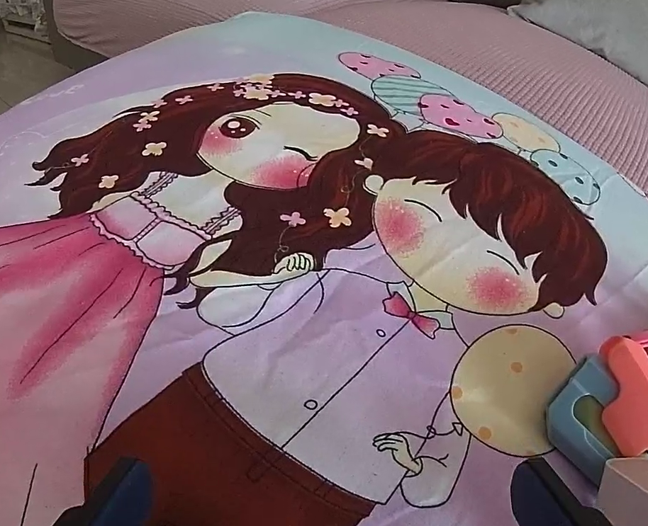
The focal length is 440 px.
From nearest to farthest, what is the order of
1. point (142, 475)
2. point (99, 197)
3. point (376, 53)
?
point (142, 475), point (99, 197), point (376, 53)

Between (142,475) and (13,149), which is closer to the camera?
(142,475)

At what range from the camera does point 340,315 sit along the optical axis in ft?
0.572

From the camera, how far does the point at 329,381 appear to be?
154 mm

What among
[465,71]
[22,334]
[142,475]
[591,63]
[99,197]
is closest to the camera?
[142,475]

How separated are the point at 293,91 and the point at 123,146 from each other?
0.114m

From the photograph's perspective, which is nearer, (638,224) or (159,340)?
(159,340)

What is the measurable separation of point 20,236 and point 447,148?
0.793ft

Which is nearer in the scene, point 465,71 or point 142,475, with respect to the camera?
point 142,475

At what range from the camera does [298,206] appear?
0.208m

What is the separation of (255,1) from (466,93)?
15.67 inches

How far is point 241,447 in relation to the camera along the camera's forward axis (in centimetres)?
13.2

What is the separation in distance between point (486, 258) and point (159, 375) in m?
0.154

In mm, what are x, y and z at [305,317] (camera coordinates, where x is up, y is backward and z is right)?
(-21, -171, -7)

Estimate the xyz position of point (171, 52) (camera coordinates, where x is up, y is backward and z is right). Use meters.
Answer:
(0.179, -0.316, -0.123)

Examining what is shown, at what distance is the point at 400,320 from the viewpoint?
177mm

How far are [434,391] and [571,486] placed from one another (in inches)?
2.77

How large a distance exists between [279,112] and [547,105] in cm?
28.6

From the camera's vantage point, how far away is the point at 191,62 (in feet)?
0.976

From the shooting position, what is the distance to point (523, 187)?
244 millimetres

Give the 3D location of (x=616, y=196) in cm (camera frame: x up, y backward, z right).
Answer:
(5.9, -26.9, 21.4)

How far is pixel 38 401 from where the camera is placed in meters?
0.127

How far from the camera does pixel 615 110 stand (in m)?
0.412
